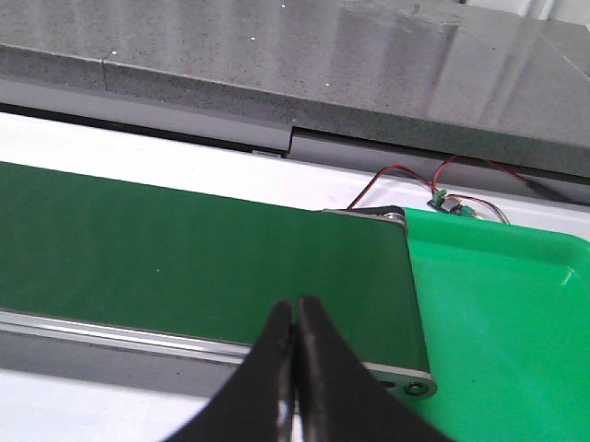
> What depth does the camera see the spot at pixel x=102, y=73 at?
52.5cm
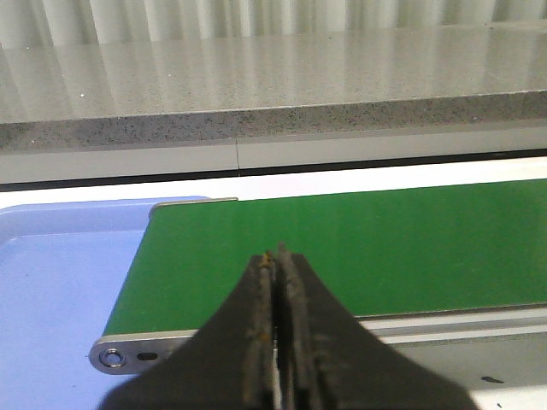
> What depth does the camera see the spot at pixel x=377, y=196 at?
36.9cm
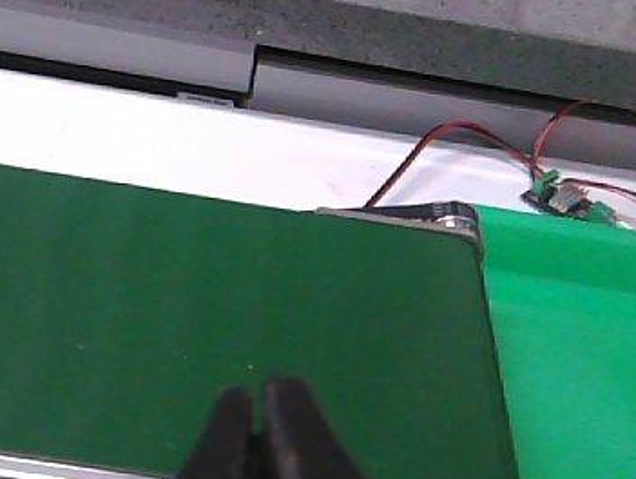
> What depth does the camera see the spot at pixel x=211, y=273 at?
37.1cm
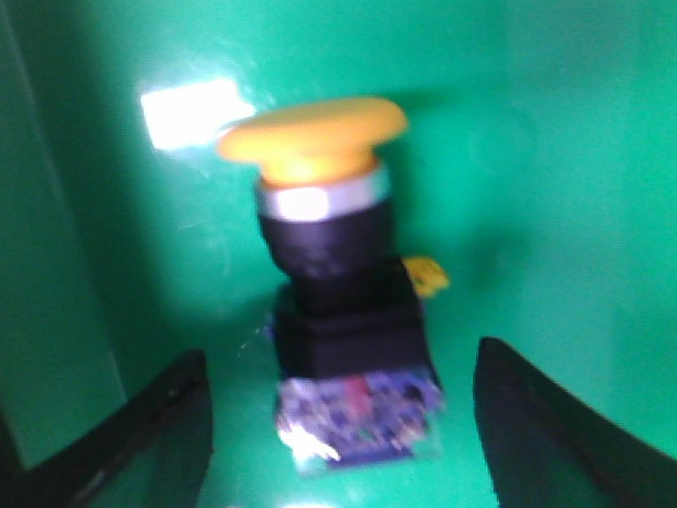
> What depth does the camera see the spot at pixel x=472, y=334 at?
15.2cm
